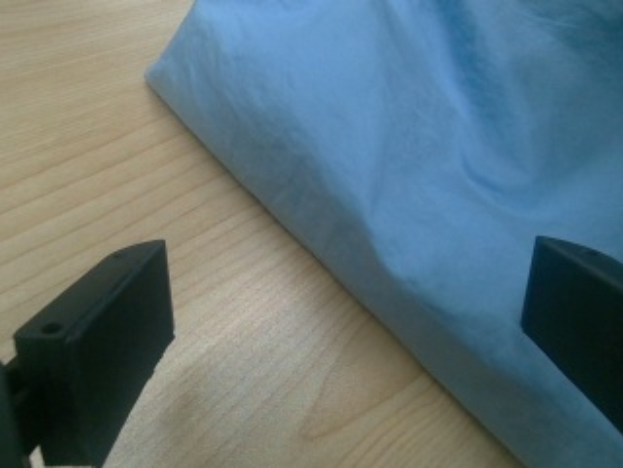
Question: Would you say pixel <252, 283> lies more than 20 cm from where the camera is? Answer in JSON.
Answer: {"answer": false}

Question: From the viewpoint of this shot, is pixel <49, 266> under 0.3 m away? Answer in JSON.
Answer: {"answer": true}

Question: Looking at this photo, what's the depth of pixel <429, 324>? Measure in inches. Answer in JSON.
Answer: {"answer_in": 4.5}

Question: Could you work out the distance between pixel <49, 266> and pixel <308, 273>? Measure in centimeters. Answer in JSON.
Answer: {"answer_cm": 8.7}

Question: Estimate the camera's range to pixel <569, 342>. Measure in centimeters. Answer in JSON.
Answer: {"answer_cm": 8.0}

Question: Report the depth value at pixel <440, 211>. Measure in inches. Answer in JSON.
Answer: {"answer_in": 4.5}

